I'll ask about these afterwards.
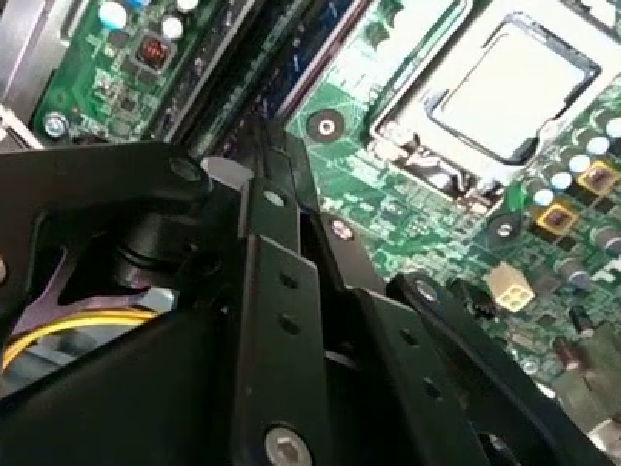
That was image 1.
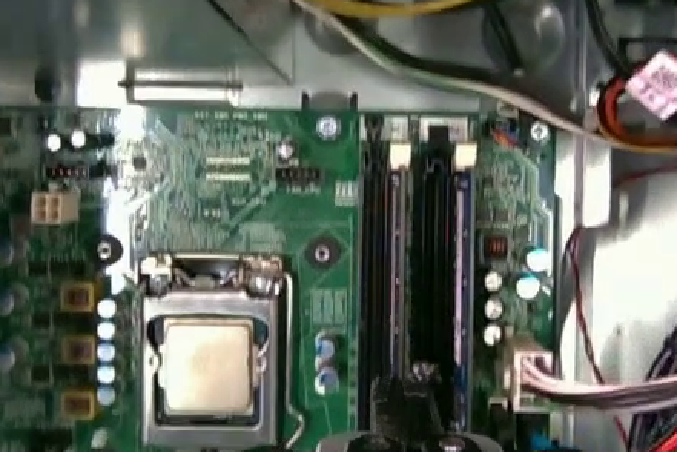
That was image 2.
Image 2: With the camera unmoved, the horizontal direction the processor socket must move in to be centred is right.
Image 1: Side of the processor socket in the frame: right.
